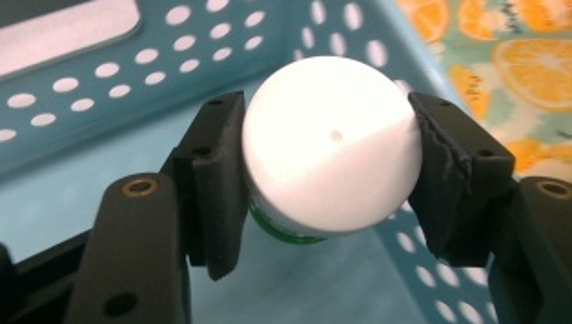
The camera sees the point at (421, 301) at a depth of 165 mm.
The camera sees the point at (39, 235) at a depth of 161 mm.
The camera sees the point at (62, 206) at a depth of 166 mm.
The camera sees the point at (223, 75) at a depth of 184 mm.
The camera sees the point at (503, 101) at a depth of 195 mm.
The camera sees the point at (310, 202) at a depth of 76 mm.
